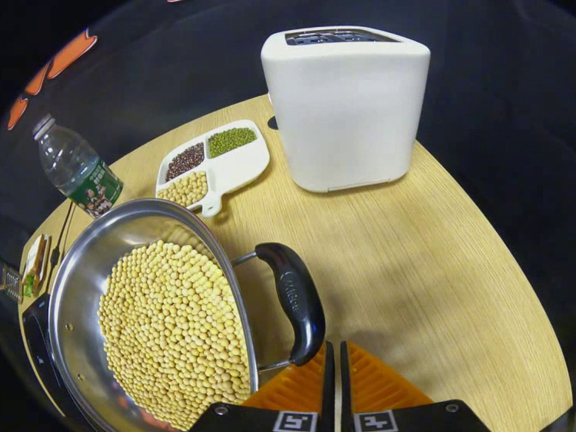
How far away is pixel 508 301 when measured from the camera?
137 mm

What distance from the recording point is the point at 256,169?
0.908ft

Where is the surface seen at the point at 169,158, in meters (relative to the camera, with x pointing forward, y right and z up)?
(0.349, -0.181, 0.105)

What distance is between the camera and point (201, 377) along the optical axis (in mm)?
150

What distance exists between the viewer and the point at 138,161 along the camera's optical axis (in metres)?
0.403

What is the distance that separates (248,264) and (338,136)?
5.45 inches

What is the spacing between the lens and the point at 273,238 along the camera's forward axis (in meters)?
0.224

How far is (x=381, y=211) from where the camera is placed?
22.0 cm

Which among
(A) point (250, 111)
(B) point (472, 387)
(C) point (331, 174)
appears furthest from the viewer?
(A) point (250, 111)

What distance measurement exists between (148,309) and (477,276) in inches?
11.80

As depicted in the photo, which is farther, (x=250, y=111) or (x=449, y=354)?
(x=250, y=111)

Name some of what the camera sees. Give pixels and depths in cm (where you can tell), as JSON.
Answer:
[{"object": "water bottle", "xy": [76, 167]}, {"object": "white box-shaped appliance", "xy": [345, 107], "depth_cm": 15.9}, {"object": "steel pot", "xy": [80, 318]}, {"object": "black induction cooktop", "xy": [38, 341]}]

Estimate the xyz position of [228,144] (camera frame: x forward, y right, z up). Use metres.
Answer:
(0.321, -0.081, 0.110)

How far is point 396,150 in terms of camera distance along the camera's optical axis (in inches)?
7.71

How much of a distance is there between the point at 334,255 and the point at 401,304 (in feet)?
0.230

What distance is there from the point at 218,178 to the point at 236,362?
214 mm

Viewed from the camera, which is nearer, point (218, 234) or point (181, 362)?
point (181, 362)

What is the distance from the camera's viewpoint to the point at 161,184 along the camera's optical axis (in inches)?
11.96
